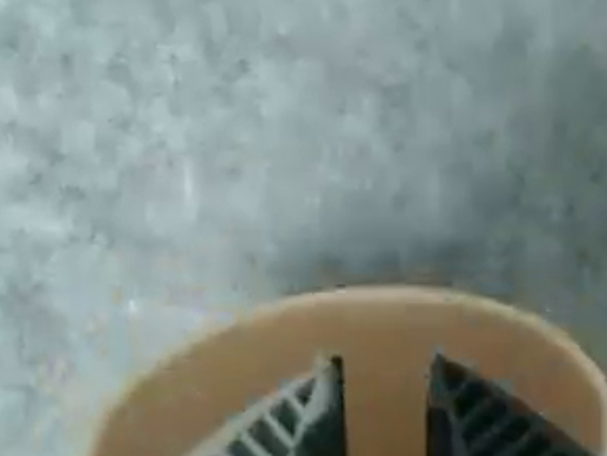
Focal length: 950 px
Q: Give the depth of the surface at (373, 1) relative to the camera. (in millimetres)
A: 168 millimetres
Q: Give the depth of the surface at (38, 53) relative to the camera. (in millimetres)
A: 177 millimetres
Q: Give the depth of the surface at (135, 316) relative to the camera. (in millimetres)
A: 185 millimetres
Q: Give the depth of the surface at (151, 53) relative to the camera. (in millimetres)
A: 175 millimetres
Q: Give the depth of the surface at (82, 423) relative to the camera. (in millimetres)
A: 187 millimetres
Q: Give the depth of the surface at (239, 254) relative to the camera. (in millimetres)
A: 182 millimetres
